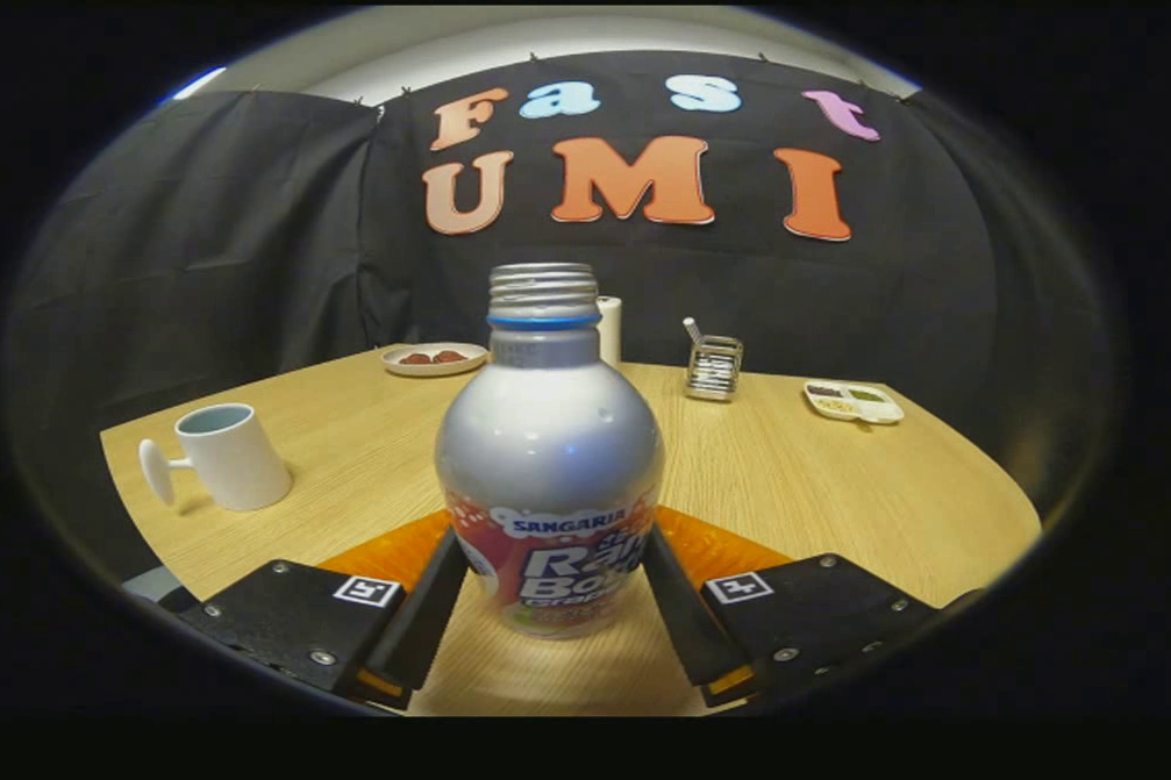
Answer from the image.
Prompt: Work out which of the wooden table at (812, 489) and the silver bottle at (547, 455) is closer to the camera.
Response: the silver bottle

Prompt: Work out which of the divided white dish at (852, 400) and the orange coaster at (376, 557) is closer to the camera.
Response: the orange coaster

Prompt: how wide the silver bottle at (547, 455) is, in centimetres?
Response: 6.1 centimeters

Prompt: Work out how far the white cup at (233, 455) is from the orange coaster at (376, 557). Give it in centimetres.
Response: 23.1 centimeters

